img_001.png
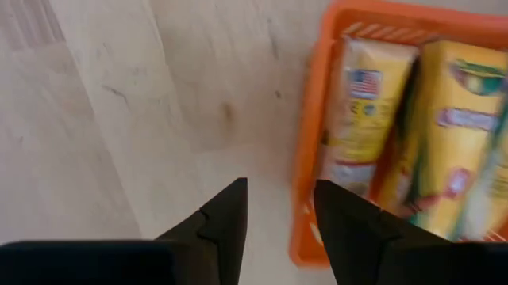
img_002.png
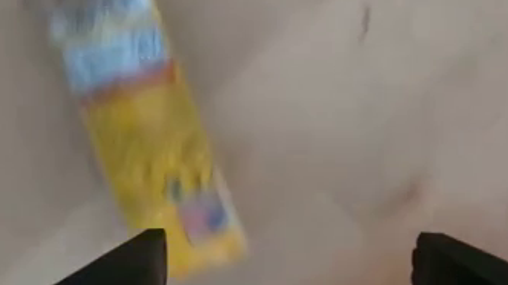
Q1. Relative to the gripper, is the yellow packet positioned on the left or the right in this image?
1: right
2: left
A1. 2

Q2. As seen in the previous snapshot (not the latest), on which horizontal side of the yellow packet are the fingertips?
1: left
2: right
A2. 1

